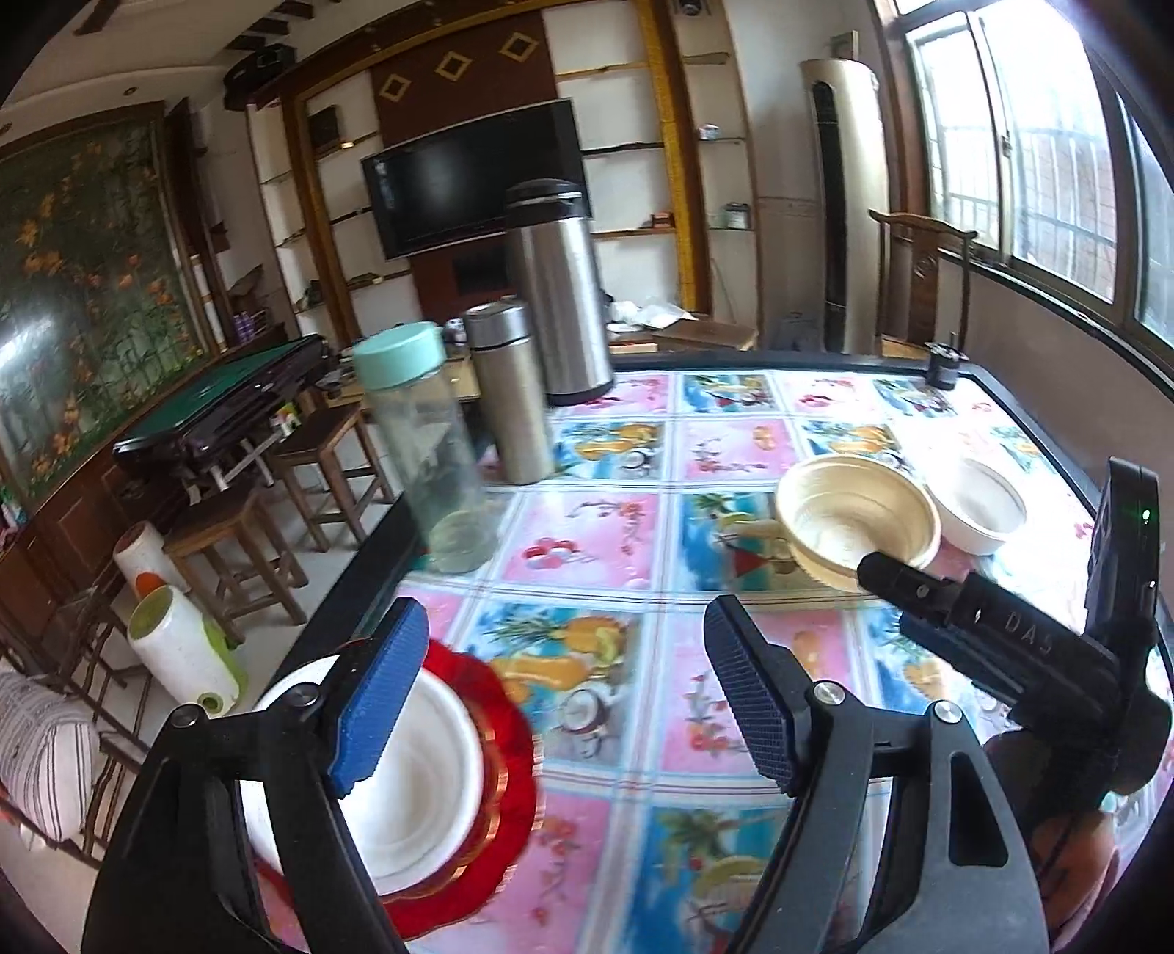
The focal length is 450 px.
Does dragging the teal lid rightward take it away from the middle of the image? No
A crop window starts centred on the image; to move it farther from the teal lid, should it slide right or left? Right
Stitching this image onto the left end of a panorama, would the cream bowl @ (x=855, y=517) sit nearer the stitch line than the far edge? Yes
